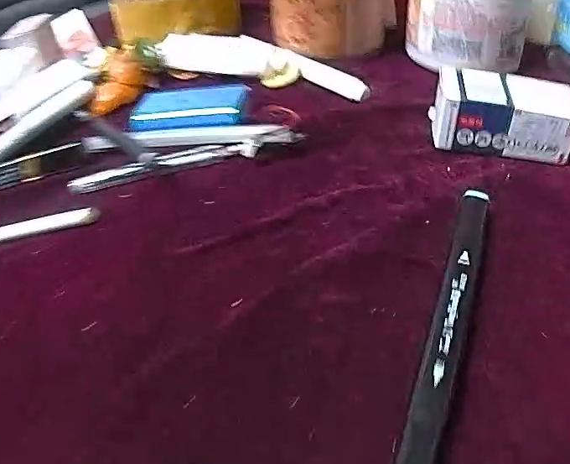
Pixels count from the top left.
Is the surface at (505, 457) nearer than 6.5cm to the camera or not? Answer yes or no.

No

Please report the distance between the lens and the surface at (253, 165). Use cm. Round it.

Roughly 28cm from the viewpoint.

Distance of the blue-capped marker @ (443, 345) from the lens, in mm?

Estimated at 169mm.

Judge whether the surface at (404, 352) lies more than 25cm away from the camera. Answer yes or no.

No

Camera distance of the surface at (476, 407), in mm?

The depth is 166mm.

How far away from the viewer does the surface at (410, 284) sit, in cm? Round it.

I'd say 21cm.

